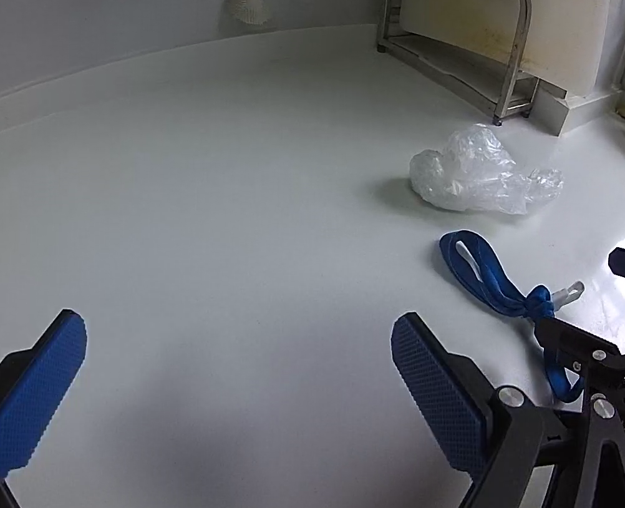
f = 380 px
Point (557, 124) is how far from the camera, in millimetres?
374 mm
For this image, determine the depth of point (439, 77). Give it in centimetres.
41.7 cm
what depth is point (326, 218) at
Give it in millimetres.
254 mm
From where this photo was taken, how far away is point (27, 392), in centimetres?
6.6 cm
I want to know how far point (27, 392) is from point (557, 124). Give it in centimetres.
51.0 cm
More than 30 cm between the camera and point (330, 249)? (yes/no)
No
